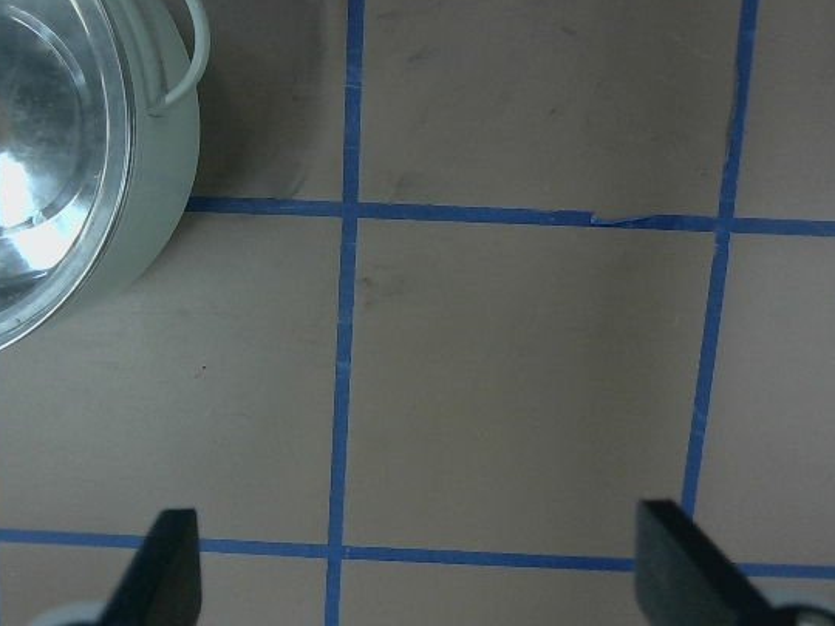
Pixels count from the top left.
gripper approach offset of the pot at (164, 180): 21.9 cm
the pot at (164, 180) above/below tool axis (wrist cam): 7.8 cm up
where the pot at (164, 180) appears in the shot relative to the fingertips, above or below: above
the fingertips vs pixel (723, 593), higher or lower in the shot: higher
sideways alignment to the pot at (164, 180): 11.3 cm to the left
